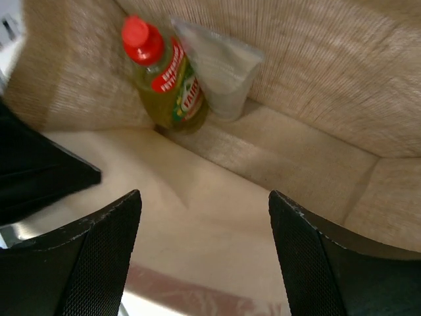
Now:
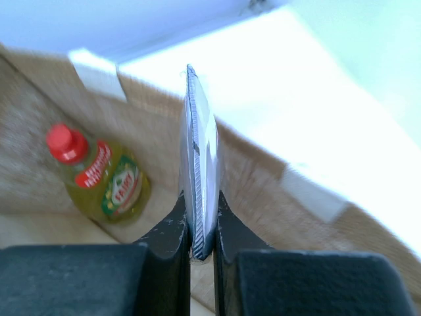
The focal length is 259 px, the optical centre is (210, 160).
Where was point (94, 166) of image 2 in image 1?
[170, 68]
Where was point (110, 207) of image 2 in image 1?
[179, 113]
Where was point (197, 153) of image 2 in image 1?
moved
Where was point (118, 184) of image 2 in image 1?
[187, 89]
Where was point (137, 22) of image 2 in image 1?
out of view
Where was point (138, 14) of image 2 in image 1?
out of view
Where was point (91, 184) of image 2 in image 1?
[166, 88]
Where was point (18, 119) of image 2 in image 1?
[85, 18]
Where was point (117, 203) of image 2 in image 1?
[185, 110]
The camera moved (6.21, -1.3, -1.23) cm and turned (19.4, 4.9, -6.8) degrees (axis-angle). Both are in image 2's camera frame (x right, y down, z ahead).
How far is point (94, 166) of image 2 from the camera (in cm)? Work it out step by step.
Match in image 1: (170, 68)
Lens distortion: small
Corrected for the turn = (170, 68) rotated by (-19.4, -4.9, 6.8) degrees = (156, 153)
Parallax in x = 156 − 94 = 62 px
Pixels from centre = 156 − 210 = -54 px
Depth = (focal length × move right − pixels from centre × move ahead) / parallax = (259 × 6.21 − (-54) × (-1.23)) / 62 = (1608.39 − 66.42) / 62 = 1541.97 / 62 = 24.9 cm
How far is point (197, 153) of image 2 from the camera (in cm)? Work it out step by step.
Match in image 1: it moved, so can't triangulate
Depth by eye ≈ 9.9 cm
